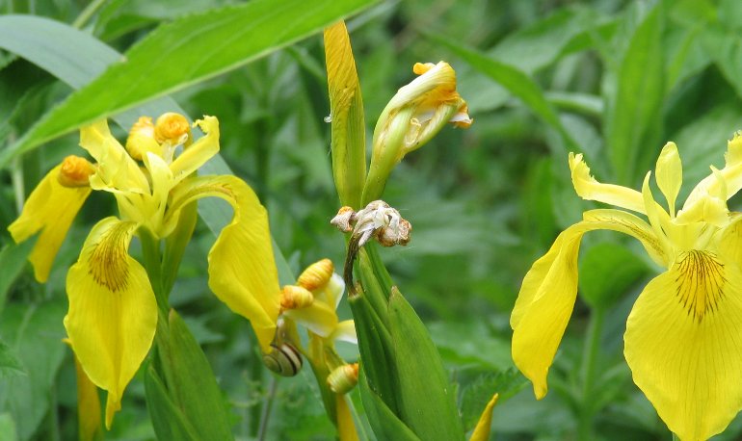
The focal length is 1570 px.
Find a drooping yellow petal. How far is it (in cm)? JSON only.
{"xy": [109, 309], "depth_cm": 40.8}
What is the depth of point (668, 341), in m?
0.374
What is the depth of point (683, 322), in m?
0.376
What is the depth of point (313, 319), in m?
0.430
